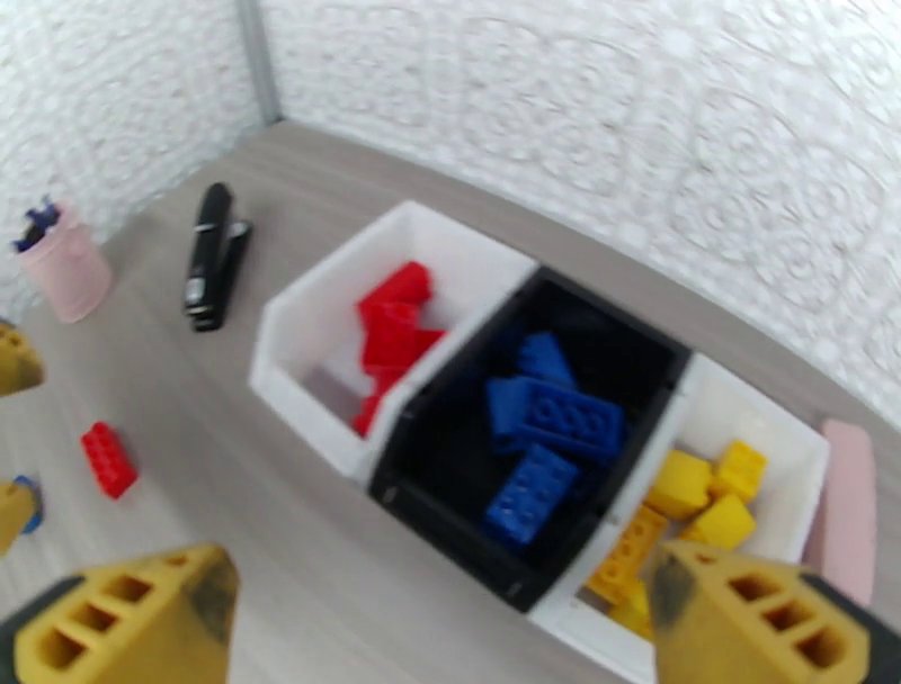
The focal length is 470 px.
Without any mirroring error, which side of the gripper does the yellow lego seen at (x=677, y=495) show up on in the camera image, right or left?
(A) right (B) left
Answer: (A)
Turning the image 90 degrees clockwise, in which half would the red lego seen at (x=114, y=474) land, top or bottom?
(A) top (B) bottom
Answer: (A)
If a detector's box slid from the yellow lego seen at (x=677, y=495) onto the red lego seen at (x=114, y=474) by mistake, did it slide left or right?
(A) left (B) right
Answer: (A)
